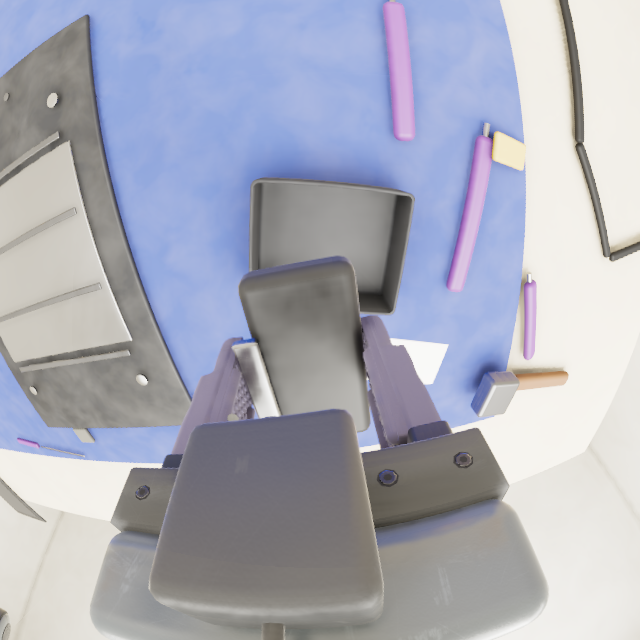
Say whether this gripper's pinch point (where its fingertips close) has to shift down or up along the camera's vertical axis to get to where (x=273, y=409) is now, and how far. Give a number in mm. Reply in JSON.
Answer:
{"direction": "down", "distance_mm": 28}

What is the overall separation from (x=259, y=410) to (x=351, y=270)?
0.258 feet

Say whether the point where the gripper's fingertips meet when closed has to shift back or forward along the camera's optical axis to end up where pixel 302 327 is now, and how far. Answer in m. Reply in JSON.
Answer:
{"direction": "back", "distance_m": 0.024}

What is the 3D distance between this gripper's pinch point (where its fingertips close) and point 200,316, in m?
0.20

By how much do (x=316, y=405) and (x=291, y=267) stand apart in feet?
0.23

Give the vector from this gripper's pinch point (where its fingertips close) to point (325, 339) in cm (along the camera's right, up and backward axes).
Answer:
(1.0, 0.7, 2.1)

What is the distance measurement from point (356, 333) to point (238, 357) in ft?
0.17

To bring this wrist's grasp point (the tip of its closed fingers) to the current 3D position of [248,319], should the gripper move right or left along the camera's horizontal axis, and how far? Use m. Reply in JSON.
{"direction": "left", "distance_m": 0.023}

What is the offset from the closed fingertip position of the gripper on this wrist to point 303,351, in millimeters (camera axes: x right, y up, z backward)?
(0, 1, 18)

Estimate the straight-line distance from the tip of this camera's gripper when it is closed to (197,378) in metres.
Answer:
0.25

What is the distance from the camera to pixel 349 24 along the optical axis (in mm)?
192

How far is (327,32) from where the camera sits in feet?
0.64

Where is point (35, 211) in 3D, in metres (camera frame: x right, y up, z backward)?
(-0.315, 0.120, -0.234)

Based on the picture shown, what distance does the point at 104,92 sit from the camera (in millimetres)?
200

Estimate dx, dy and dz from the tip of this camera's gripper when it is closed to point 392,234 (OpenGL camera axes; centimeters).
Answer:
(7.6, 9.6, -12.7)

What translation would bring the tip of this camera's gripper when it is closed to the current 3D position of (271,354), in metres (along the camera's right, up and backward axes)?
(-0.014, 0.000, 0.019)

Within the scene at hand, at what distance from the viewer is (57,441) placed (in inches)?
16.66

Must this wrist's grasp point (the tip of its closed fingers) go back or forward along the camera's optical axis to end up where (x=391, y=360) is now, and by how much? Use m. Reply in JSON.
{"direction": "back", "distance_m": 0.043}

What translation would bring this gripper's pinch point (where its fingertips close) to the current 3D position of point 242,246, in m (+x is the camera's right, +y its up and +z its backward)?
(-0.066, 0.085, -0.131)

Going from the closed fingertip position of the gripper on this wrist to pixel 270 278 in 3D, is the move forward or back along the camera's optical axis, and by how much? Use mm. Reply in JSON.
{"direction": "back", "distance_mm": 33}
